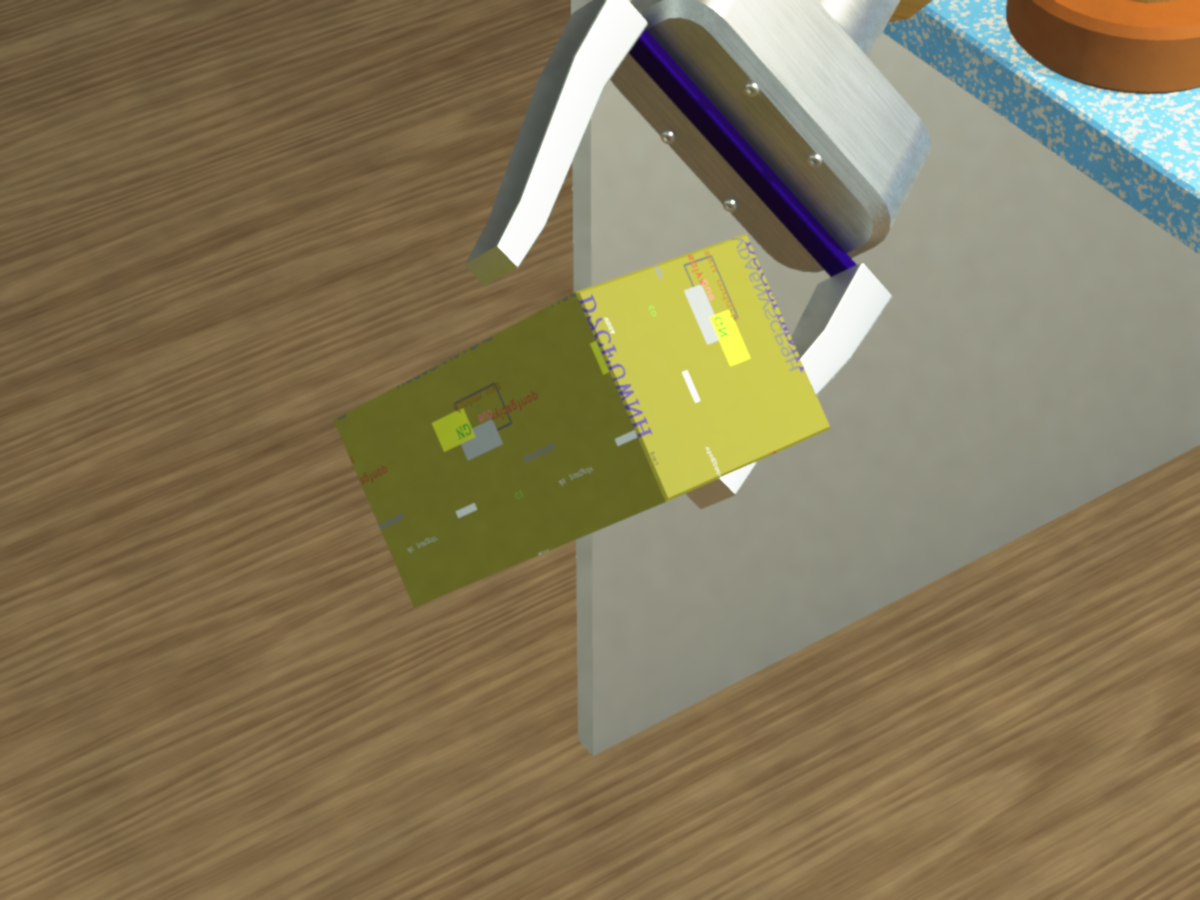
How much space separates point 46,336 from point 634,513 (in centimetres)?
159.0

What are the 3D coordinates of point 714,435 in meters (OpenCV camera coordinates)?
(0.034, -0.004, 0.747)

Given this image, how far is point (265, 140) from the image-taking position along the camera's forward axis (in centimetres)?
246.9

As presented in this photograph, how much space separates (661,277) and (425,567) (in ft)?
0.415

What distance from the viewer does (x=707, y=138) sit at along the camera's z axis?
884 mm

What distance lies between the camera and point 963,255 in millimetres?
1791

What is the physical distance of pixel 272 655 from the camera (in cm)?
194.9

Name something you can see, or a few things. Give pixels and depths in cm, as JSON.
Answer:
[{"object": "box", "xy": [581, 418], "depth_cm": 74.0}]

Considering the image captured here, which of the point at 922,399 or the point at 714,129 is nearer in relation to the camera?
the point at 714,129

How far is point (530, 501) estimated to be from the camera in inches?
30.08

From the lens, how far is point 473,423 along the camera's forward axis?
771mm

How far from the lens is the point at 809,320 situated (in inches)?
35.06

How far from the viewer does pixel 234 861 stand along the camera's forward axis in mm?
1798

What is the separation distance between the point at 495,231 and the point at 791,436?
11.5 cm

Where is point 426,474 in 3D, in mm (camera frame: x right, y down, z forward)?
(-54, 8, 792)

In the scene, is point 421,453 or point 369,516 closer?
point 421,453

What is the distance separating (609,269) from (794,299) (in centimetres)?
17.6
